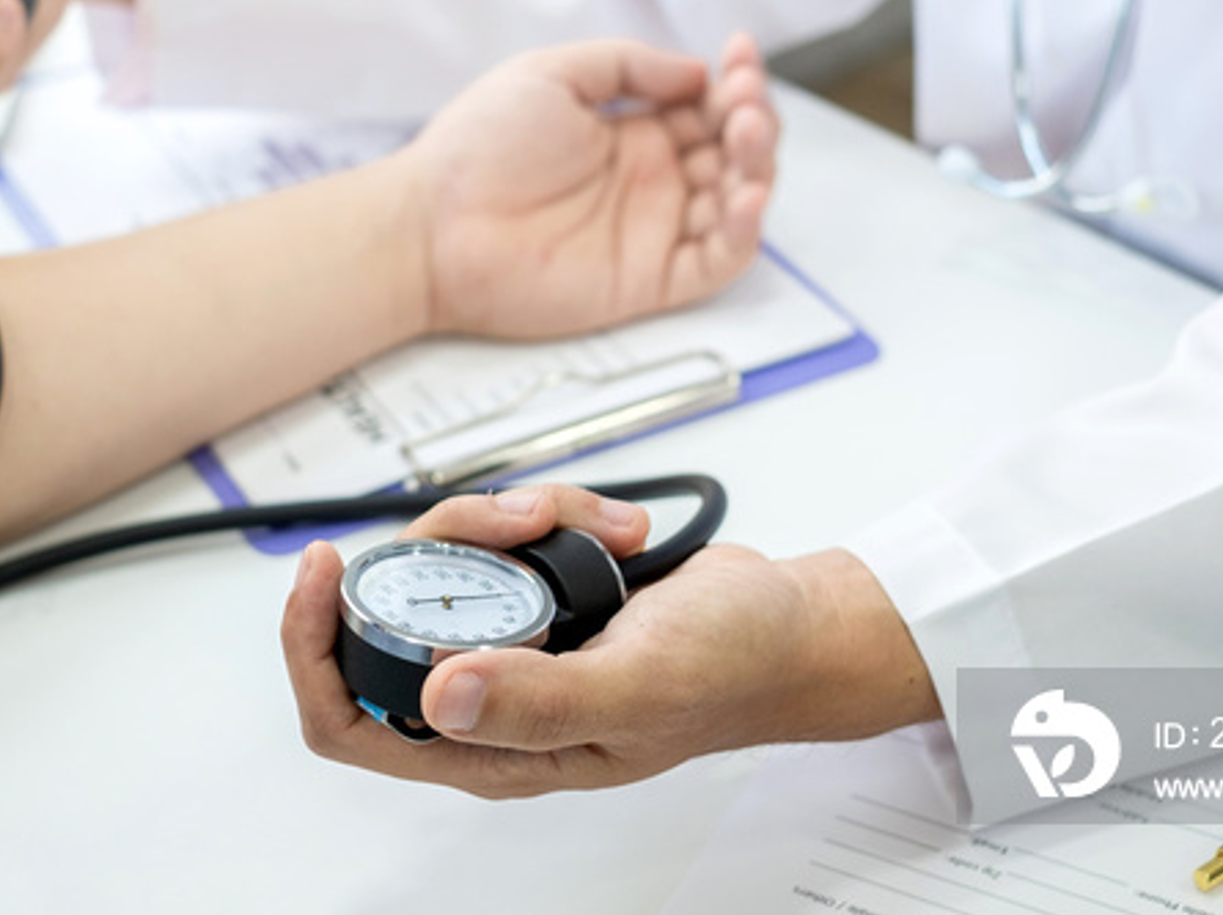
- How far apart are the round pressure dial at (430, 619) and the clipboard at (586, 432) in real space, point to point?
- About 19.5 centimetres.
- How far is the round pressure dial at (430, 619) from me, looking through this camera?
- About 69.5 centimetres.
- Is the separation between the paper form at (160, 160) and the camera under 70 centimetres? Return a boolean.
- False
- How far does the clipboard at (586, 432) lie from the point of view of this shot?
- About 87.9 centimetres.
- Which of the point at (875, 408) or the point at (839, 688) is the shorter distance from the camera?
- The point at (839, 688).
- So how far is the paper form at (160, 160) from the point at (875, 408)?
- About 31.9 centimetres.
